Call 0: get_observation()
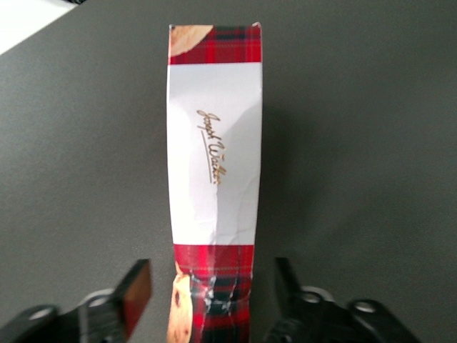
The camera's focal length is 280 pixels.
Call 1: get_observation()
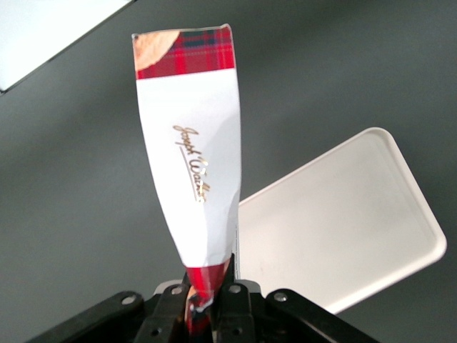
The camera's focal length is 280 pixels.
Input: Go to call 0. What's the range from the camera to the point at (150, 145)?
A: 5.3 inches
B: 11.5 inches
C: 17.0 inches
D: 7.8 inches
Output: D
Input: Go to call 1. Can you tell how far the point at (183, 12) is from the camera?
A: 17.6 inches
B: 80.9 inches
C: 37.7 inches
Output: A
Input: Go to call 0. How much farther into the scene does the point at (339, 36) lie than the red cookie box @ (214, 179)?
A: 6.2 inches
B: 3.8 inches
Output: B
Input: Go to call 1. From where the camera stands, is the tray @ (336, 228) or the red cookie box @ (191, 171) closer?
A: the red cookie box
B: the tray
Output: A
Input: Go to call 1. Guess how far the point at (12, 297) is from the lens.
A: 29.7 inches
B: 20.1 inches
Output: B
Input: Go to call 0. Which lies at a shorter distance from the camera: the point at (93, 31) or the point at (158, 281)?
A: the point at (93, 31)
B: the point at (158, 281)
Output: B
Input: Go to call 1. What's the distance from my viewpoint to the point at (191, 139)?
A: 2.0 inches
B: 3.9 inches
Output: B
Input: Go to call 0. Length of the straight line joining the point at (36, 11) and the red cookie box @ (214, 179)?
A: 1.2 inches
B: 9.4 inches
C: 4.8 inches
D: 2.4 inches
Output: B
